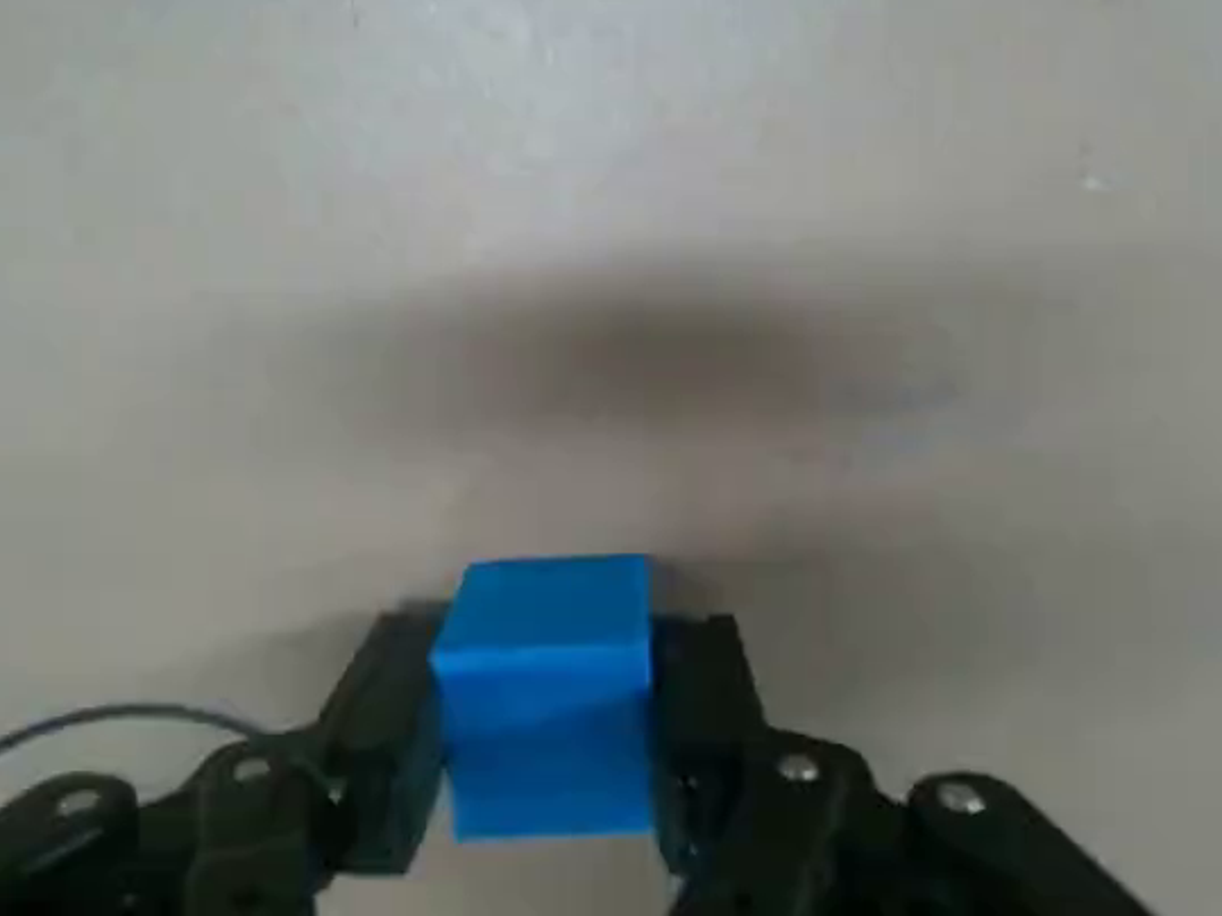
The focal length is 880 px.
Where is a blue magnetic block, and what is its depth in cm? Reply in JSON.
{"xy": [547, 692], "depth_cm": 12.7}
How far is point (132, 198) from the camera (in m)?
0.157
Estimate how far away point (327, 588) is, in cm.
17.1
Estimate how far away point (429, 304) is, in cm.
16.0
